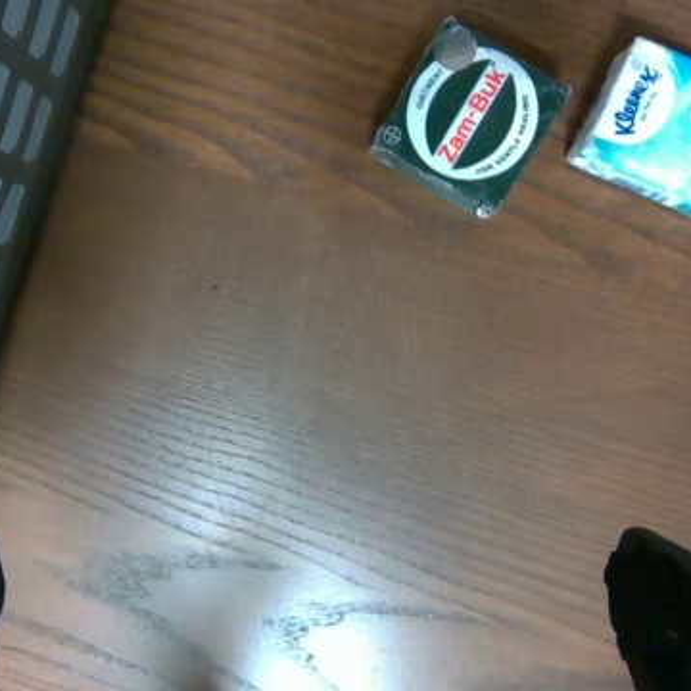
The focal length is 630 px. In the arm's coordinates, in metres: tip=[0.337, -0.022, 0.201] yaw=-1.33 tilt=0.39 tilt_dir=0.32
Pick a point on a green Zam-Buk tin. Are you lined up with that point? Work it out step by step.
Green Zam-Buk tin: at (471, 119)
Where the gripper would land: (311, 388)
Offset right in the image ≈ 0.067 m
Offset up in the image ≈ 0.119 m
Image right, in the arm's axes = (cos(yaw), sin(yaw)) = (cos(-1.33), sin(-1.33)) = (0.238, -0.971)
Image up, in the arm's axes = (-sin(yaw), cos(yaw)) = (0.971, 0.238)
Move = offset right × image right + offset up × image up = 0.067 × (0.238, -0.971) + 0.119 × (0.971, 0.238) = (0.131, -0.037) m
Goal = tip + move = (0.337, -0.022) + (0.131, -0.037) = (0.468, -0.059) m
Distance to move = √(0.131² + (-0.037)²) = 0.136 m
Lined up (within 0.02 m)? 0.136 ≥ 0.02, so no
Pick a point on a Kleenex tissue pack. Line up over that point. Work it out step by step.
Kleenex tissue pack: at (682, 131)
Where the gripper would land: (311, 388)
Offset right in the image ≈ 0.155 m
Offset up in the image ≈ 0.114 m
Image right, in the arm's axes = (cos(yaw), sin(yaw)) = (cos(-1.33), sin(-1.33)) = (0.238, -0.971)
Image up, in the arm's axes = (-sin(yaw), cos(yaw)) = (0.971, 0.238)
Move = offset right × image right + offset up × image up = 0.155 × (0.238, -0.971) + 0.114 × (0.971, 0.238) = (0.148, -0.123) m
Goal = tip + move = (0.337, -0.022) + (0.148, -0.123) = (0.485, -0.145) m
Distance to move = √(0.148² + (-0.123)²) = 0.192 m
Lined up before the move (within 0.02 m)? 0.192 ≥ 0.02, so no
